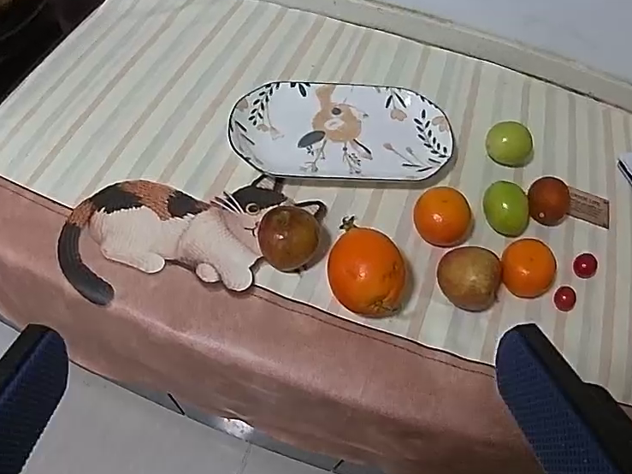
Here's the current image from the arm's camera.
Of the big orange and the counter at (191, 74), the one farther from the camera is the counter.
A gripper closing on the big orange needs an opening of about 9 cm.
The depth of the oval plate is 66 cm.
